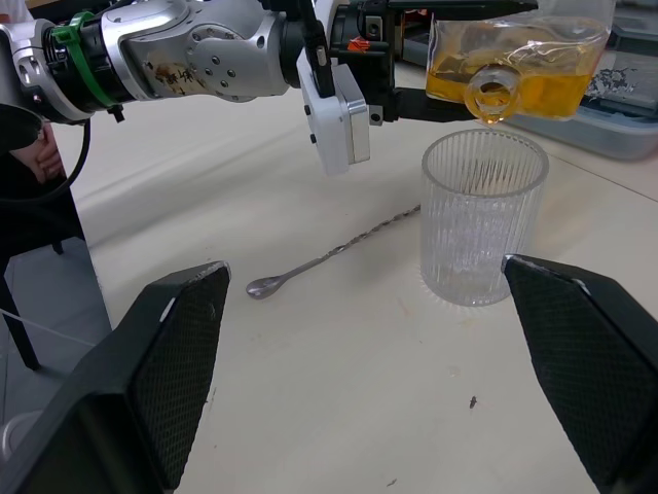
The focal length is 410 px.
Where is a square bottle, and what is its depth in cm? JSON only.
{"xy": [514, 67], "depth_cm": 21.1}
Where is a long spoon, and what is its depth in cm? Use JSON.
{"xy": [334, 253], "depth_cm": 31.4}
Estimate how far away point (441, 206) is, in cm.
22.7
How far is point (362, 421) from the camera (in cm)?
22.1
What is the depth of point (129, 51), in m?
0.248
